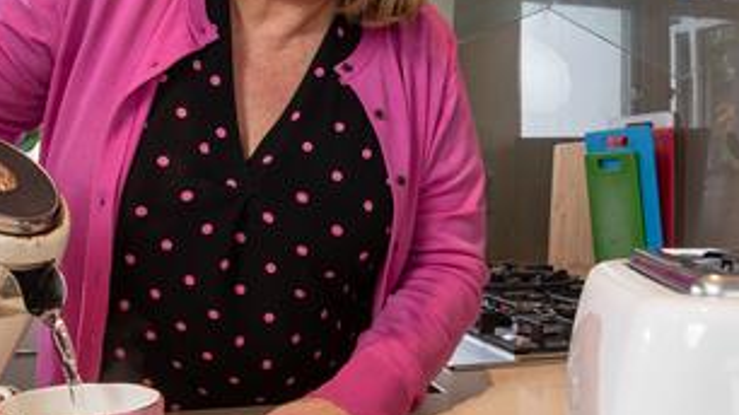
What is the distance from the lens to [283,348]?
111 cm

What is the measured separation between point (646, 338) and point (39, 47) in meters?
0.81

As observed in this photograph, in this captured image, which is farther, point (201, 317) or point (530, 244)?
point (530, 244)

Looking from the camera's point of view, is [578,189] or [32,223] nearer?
[32,223]

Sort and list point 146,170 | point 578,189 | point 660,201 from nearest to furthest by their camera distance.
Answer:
point 146,170, point 660,201, point 578,189

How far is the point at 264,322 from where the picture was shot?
1.09 m

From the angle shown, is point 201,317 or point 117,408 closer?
point 117,408

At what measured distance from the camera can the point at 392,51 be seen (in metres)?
1.10

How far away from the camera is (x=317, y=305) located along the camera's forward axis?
110 centimetres

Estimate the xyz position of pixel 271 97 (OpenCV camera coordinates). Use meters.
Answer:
(-0.10, -0.12, 1.08)

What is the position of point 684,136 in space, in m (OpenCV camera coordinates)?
(0.56, -0.13, 1.71)

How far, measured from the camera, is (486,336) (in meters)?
1.50

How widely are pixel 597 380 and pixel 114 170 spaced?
2.17 ft

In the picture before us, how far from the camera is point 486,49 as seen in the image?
2868mm

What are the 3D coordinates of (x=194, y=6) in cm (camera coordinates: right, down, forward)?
(-18, -21, 105)

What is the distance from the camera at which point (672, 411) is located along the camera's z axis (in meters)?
0.43

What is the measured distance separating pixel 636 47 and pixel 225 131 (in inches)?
43.9

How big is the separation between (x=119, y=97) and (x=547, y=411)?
21.6 inches

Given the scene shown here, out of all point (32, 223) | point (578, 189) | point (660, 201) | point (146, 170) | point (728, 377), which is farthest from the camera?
point (578, 189)

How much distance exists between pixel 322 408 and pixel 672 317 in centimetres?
51

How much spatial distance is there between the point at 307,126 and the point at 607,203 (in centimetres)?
99

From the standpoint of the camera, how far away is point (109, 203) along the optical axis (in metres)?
1.03

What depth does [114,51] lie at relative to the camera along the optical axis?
1037mm
